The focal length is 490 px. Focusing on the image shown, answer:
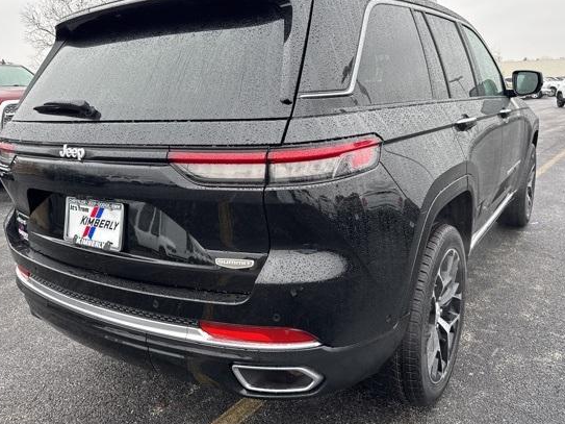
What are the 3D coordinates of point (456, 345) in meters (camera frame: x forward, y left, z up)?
(2.49, -0.88, -0.67)

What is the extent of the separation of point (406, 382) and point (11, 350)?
2.30m

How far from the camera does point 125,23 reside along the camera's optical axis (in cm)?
214

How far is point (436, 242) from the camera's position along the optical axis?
85.4 inches

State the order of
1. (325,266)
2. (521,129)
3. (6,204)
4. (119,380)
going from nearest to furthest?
(325,266) → (119,380) → (521,129) → (6,204)

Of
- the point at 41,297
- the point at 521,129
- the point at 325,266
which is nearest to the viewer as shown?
the point at 325,266

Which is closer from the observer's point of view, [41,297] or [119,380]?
[41,297]

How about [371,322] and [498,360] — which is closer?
[371,322]

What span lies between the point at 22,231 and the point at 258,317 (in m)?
1.40

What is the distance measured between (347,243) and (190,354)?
67 cm

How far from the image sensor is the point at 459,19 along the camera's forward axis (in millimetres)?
3274

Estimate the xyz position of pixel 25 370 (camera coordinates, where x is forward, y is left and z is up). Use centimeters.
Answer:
(272, 141, -87)

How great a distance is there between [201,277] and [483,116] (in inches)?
83.8

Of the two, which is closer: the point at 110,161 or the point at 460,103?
the point at 110,161

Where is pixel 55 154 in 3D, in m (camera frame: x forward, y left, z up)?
(1.95, 0.89, 0.22)

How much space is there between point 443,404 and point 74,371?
193 centimetres

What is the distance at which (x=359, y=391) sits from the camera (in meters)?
2.42

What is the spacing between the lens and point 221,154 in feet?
5.17

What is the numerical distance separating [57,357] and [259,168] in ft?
6.60

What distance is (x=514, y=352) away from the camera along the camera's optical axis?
2725 mm

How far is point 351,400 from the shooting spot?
236cm

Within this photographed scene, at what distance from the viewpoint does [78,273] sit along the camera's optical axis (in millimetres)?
2013

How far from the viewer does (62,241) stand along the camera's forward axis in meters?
2.04
